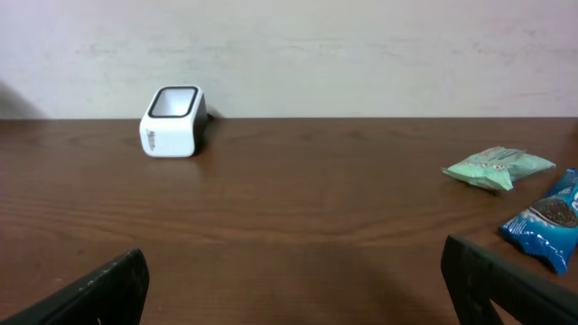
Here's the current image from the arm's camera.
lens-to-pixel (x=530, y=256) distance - 29.4 cm
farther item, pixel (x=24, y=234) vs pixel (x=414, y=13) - pixel (x=414, y=13)
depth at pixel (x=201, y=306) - 25.8 cm
